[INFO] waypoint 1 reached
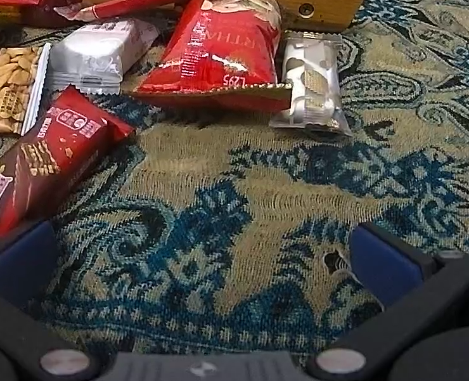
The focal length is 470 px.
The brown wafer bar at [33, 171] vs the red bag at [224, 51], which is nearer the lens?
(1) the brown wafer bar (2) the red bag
1

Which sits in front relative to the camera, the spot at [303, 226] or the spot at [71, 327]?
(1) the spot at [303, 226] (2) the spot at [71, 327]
2

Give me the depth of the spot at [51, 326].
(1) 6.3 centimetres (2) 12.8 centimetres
2

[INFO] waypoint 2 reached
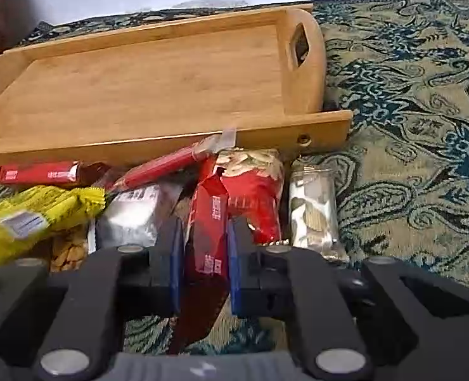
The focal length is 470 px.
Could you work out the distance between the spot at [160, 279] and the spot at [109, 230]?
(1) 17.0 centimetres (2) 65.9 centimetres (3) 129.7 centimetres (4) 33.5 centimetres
1

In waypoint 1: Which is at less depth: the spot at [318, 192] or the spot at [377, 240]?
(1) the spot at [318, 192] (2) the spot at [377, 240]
2

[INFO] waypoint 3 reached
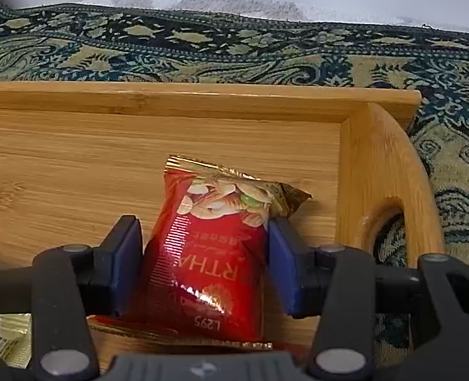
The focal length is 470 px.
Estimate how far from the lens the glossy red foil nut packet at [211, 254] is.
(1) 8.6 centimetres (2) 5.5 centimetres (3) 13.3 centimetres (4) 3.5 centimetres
3

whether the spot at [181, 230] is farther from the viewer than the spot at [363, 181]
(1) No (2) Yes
1

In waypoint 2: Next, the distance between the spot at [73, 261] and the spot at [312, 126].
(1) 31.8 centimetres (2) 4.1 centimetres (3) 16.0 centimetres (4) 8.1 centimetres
3

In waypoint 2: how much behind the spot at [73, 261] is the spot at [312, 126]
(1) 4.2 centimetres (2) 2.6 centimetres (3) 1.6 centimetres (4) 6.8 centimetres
1

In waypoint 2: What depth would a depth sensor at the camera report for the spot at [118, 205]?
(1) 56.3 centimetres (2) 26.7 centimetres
2

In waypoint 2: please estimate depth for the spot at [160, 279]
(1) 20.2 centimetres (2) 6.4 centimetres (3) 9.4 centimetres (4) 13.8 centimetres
3

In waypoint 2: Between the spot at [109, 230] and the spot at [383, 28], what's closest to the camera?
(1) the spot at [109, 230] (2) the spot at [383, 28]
1

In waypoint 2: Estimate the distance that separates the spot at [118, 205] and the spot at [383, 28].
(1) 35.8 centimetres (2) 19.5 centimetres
1

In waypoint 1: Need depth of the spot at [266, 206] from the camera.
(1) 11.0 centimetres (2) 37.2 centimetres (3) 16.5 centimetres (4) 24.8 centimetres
3

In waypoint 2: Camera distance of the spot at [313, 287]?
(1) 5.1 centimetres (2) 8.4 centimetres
2

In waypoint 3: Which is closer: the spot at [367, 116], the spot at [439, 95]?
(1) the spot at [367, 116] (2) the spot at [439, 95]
1

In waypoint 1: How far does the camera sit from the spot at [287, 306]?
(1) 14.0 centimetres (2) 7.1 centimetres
1

